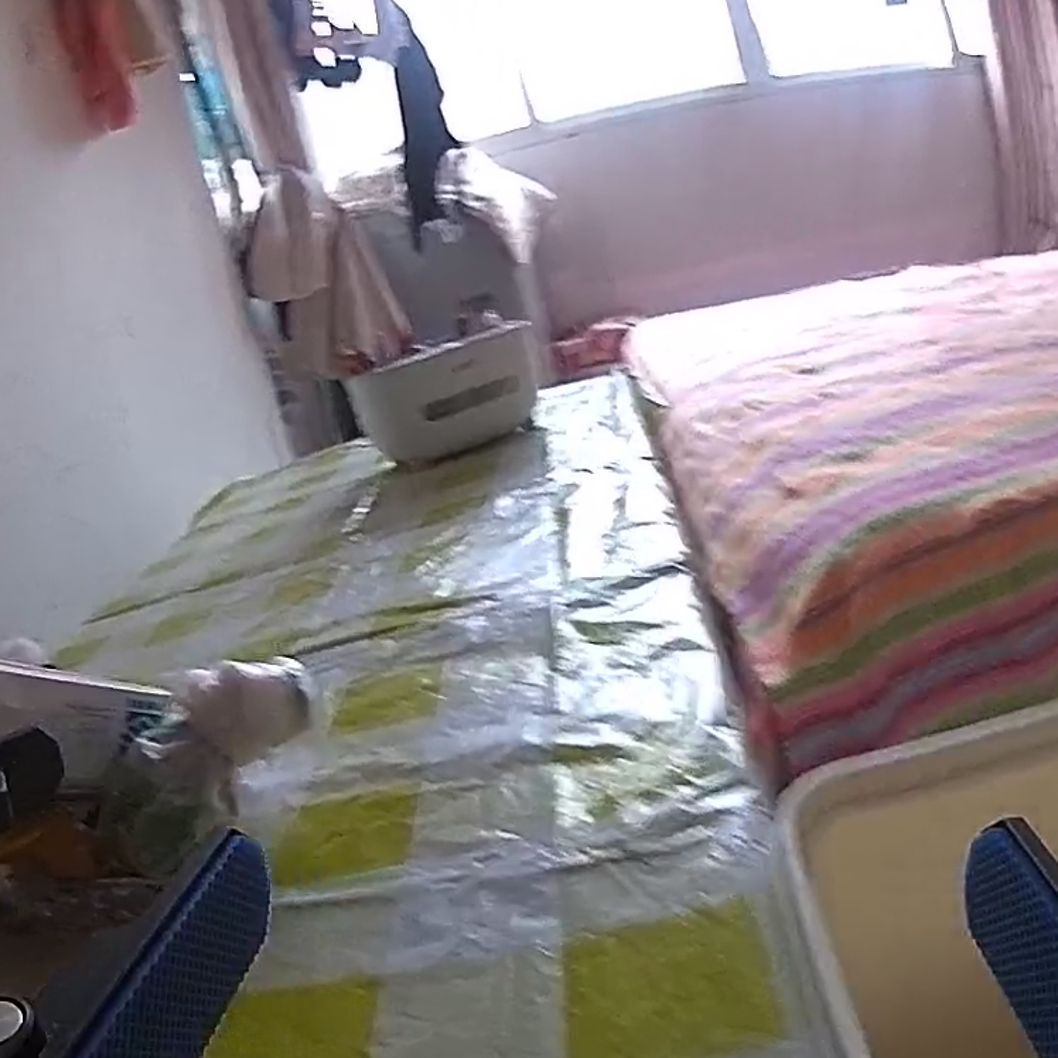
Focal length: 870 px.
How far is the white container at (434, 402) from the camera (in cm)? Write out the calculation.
Actual span ≈ 20.5 cm
Edges: (361, 428), (536, 368)
Span in the image = sqrt((536 - 361)^2 + (428 - 368)^2) = 185 px
Distance = focal length * actual span / span in the image = 870 * 20.5 / 185 = 96.4 cm
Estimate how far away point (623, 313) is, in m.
2.812
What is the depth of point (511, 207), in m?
2.237
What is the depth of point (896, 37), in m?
2.488
